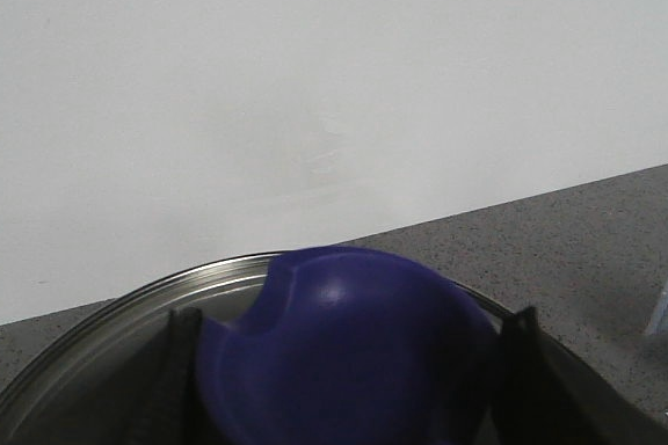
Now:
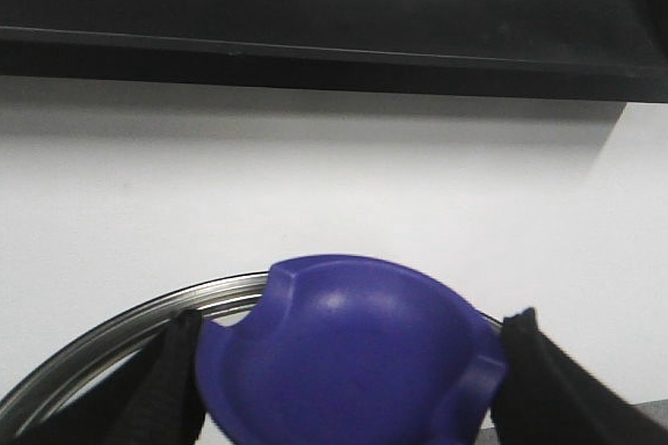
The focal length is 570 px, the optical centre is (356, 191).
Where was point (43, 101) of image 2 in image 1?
out of view
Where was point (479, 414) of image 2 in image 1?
on the gripper
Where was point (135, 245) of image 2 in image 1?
out of view
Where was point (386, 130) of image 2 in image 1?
out of view
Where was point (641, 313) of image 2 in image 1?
[517, 99]
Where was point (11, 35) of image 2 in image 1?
out of view
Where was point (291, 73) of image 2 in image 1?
out of view
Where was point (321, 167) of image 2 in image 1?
out of view
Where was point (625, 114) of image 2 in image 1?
out of view
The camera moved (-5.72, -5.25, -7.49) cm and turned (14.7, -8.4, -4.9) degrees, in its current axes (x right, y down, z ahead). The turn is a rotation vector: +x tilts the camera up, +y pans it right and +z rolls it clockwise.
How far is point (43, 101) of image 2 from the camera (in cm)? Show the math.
Same point in image 1: out of view, so can't triangulate
Depth by eye ≈ 33.4 cm
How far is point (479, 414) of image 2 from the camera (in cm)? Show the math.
Same point in image 1: it moves with the camera, so can't triangulate
Depth by eye ≈ 10.3 cm
